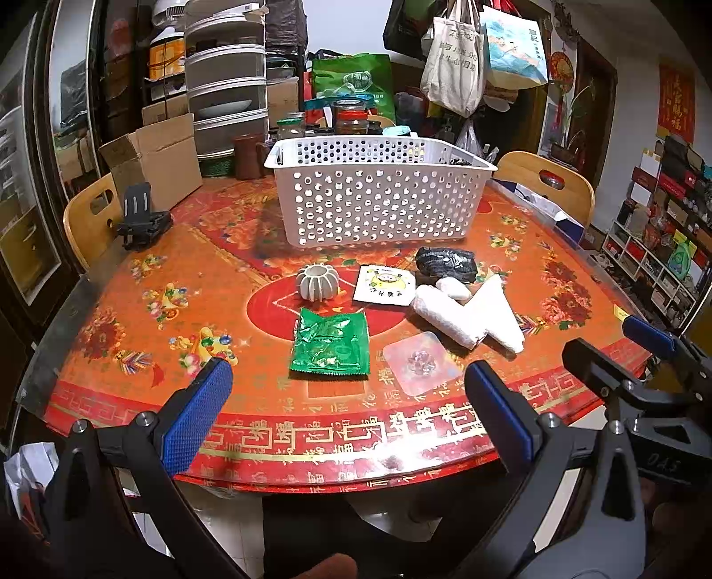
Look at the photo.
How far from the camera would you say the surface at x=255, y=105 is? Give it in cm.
62.8 cm.
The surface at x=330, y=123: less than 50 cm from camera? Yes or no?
No.
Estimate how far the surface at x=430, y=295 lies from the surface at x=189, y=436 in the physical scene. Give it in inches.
9.3 in.
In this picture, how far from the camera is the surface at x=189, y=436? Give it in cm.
6.9 cm.
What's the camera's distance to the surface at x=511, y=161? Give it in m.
0.766 m.
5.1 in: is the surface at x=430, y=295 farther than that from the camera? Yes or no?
Yes.
